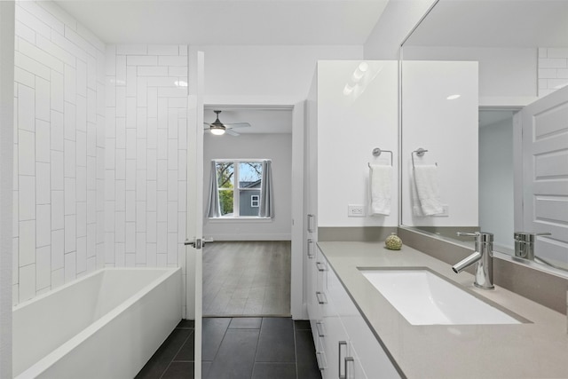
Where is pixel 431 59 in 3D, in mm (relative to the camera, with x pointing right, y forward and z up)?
(791, 1562, 694)

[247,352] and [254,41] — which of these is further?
[254,41]

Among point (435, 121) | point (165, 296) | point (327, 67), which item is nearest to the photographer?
point (435, 121)

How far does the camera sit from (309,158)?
2377mm

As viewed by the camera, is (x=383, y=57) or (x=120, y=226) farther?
(x=120, y=226)

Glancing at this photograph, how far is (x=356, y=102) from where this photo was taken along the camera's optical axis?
76.3 inches

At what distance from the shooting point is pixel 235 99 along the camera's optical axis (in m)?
2.66

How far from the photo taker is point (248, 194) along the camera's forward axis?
705 centimetres

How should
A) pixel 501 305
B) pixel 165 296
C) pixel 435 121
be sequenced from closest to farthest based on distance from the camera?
pixel 501 305
pixel 435 121
pixel 165 296

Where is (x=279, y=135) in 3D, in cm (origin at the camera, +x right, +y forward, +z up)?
(-11, 683, 127)

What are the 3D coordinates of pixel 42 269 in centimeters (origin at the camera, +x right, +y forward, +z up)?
(-164, 198, -54)

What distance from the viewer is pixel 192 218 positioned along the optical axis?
2.64 m

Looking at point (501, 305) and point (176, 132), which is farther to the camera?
point (176, 132)

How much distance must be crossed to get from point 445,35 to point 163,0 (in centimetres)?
185

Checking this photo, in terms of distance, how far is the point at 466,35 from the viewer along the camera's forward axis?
129 centimetres

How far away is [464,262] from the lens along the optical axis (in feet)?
3.31

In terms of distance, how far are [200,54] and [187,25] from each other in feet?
2.75

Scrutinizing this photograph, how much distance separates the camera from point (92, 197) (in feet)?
8.23

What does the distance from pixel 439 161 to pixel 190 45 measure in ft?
7.62

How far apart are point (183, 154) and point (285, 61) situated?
126 cm

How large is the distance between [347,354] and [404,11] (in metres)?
1.95

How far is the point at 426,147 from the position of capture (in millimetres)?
1651

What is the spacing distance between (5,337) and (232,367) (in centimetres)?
147
